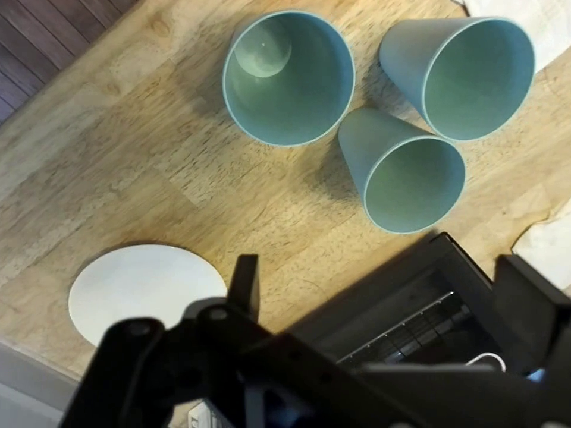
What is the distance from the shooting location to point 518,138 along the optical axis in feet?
1.64

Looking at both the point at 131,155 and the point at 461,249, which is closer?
the point at 131,155

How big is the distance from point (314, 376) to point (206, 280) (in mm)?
439

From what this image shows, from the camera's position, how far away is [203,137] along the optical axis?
1.412 feet

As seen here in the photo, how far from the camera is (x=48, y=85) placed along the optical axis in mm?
387

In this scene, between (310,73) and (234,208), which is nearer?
(310,73)

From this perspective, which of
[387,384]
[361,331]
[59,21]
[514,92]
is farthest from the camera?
[59,21]

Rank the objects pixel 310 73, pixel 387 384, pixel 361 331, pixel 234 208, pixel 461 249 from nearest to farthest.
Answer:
pixel 387 384 < pixel 310 73 < pixel 234 208 < pixel 461 249 < pixel 361 331

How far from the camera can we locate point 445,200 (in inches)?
14.14

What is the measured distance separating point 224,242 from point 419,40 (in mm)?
290

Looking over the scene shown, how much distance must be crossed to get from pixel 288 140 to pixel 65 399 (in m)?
1.77

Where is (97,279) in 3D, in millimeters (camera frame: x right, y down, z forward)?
(-205, 71, 481)

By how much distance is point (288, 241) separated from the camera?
0.51m

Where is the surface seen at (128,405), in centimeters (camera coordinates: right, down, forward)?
(-3.0, 3.7, 8.4)

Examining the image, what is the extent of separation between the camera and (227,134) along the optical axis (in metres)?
0.43

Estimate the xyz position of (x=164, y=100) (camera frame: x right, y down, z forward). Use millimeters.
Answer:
(-111, -105, 406)

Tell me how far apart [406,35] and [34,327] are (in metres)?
0.50

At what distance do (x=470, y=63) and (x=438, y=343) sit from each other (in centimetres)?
40.1

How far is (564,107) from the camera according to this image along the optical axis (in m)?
0.49

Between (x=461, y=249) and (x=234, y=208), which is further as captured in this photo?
(x=461, y=249)

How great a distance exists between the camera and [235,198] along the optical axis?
472 mm

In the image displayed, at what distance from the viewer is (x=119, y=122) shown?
0.41 metres

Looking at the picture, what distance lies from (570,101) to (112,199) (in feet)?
1.68
